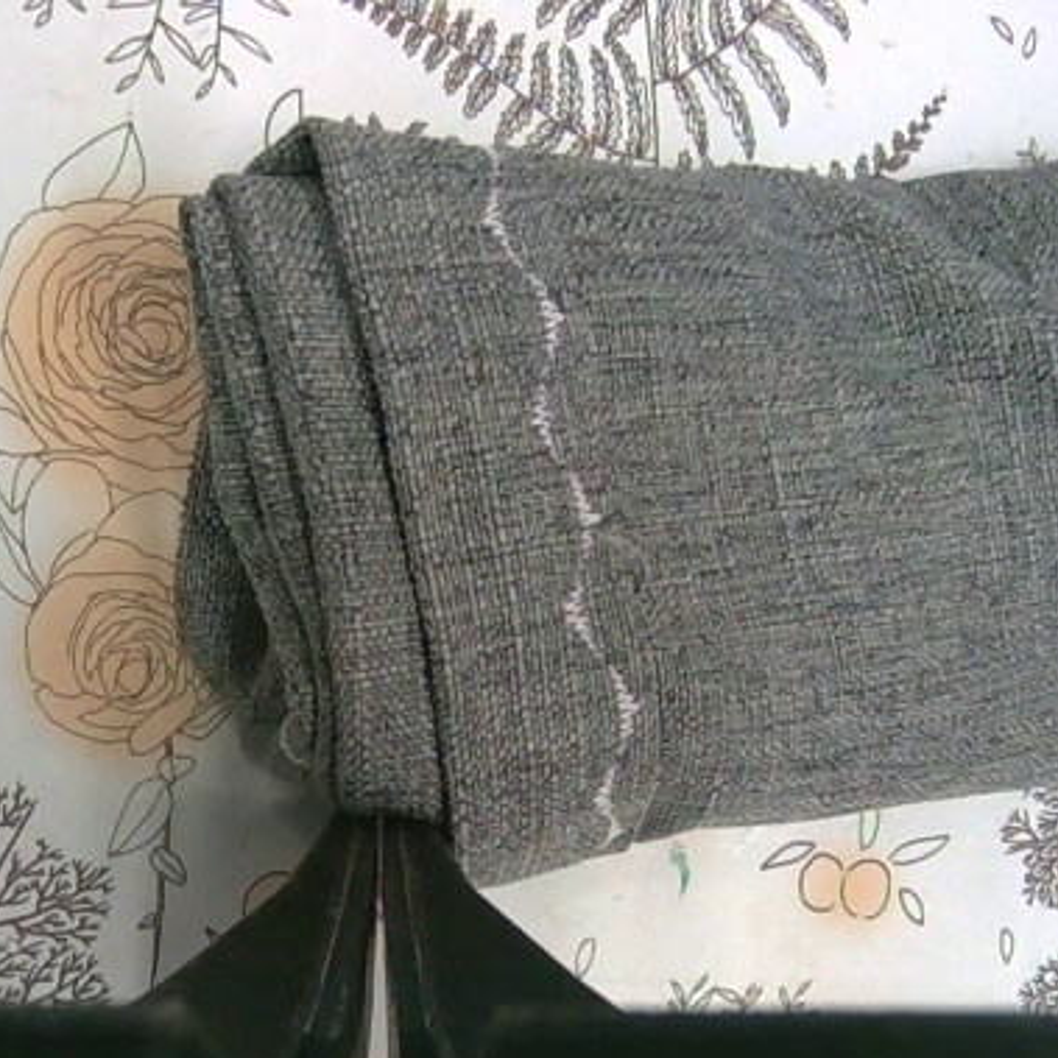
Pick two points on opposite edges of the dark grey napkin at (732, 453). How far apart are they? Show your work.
True span ≈ 8.3 cm
Edges: (727, 822), (737, 169)
Span in the image = √((737 - 727)² + (822 - 169)²) = 653 px
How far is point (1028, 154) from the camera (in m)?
0.175
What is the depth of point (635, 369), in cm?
12.4
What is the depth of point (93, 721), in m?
0.146
